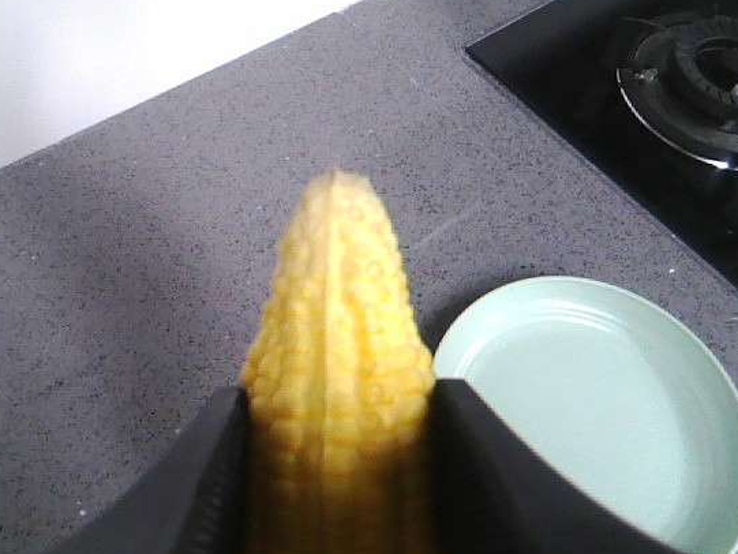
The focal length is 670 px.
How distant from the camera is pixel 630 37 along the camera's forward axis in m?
0.560

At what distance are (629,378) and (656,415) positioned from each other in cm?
2.7

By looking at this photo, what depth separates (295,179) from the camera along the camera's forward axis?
0.518 m

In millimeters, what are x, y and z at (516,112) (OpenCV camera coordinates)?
(124, -139, 574)

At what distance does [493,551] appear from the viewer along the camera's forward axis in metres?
0.081

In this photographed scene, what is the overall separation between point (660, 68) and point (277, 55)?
325 mm

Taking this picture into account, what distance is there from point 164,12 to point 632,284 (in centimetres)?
39.5

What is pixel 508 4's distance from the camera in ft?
2.108

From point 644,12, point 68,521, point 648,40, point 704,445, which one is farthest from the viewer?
point 644,12

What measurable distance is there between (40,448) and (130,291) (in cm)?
11.3

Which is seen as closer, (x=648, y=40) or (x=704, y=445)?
(x=704, y=445)

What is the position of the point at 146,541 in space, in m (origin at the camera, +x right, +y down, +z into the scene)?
(-0.023, 0.027, 0.070)

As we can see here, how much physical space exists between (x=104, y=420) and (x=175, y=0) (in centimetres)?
30.3

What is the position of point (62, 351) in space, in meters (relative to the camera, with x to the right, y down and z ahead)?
(-0.198, 0.048, 0.433)

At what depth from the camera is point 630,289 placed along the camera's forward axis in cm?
49.6

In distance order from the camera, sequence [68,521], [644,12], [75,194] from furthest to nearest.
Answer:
[644,12]
[75,194]
[68,521]

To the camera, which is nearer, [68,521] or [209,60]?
[68,521]

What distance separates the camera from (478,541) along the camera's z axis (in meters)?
0.088

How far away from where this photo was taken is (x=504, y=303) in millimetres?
454

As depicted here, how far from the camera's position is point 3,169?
1.627ft

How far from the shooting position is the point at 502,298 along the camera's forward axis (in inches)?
17.85

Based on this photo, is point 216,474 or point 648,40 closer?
point 216,474

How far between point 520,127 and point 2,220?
40.8cm
